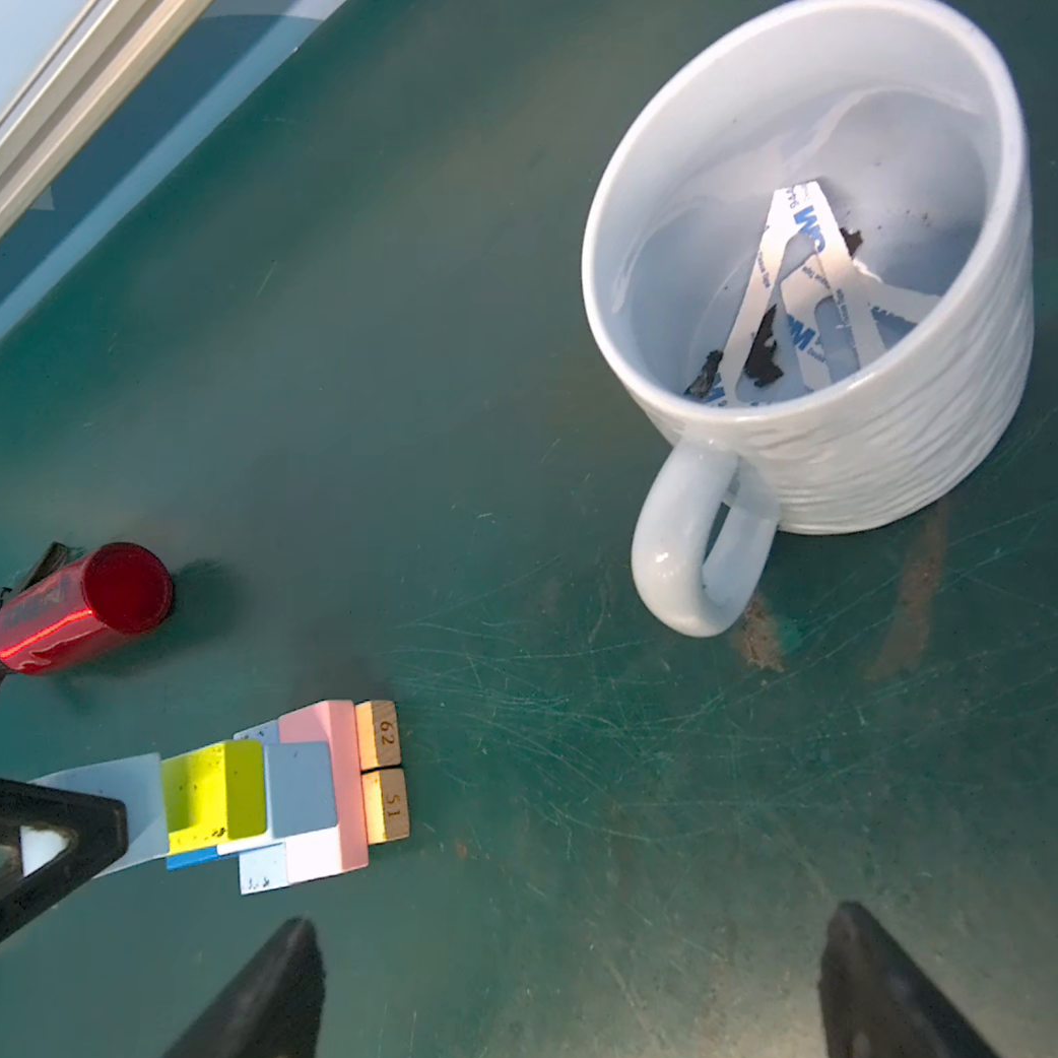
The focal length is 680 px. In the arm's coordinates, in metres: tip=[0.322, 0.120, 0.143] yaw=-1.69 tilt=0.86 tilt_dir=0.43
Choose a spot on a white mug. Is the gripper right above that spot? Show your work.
White mug: pixel (861, 94)
Where the gripper would land: (775, 831)
Offset right in the image ≈ 0.049 m
Offset up in the image ≈ 0.168 m
Image right, in the arm's axes = (cos(yaw), sin(yaw)) = (cos(-1.69), sin(-1.69)) = (-0.119, -0.993)
Image up, in the arm's axes = (-sin(yaw), cos(yaw)) = (0.993, -0.119)
Move = offset right · image right + offset up · image up = 0.049 · (-0.119, -0.993) + 0.168 · (0.993, -0.119) = (0.161, -0.069) m
Target = tip + move = (0.322, 0.120) + (0.161, -0.069) = (0.483, 0.051) m
Distance to move = √(0.161² + (-0.069)²) = 0.175 m
Lined up (within 0.02 m)? 0.175 ≥ 0.02, so no
